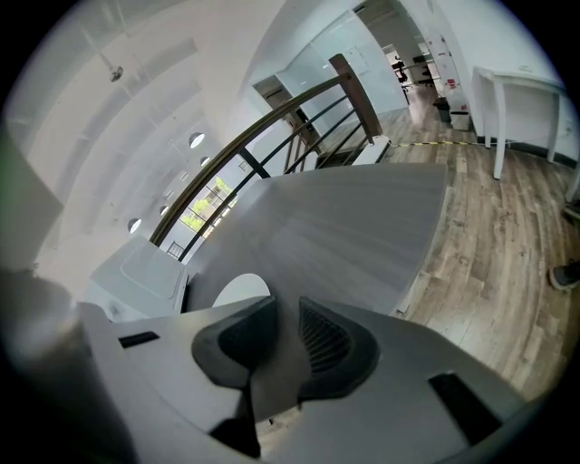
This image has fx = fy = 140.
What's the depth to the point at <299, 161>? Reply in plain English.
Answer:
The depth is 41.5 in.
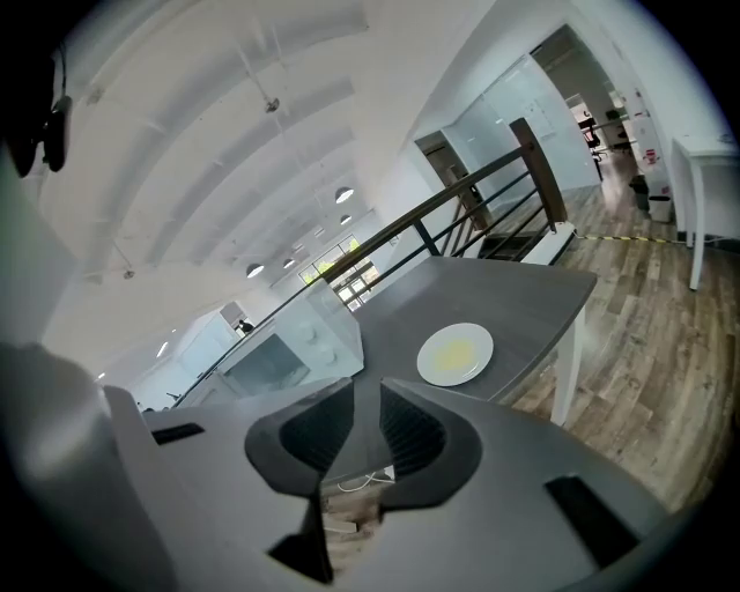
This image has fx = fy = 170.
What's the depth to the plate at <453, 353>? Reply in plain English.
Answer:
The depth is 12.9 in.
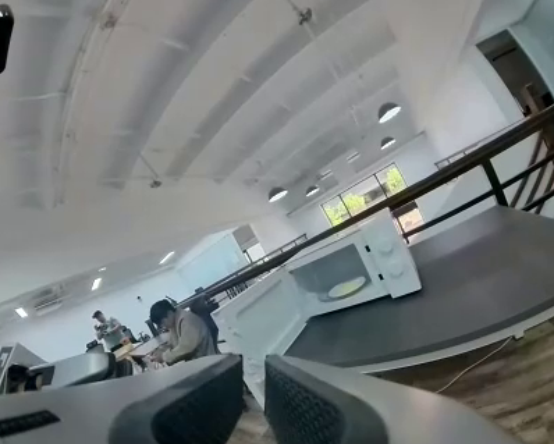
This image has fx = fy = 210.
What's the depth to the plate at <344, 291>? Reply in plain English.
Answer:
The depth is 31.0 in.
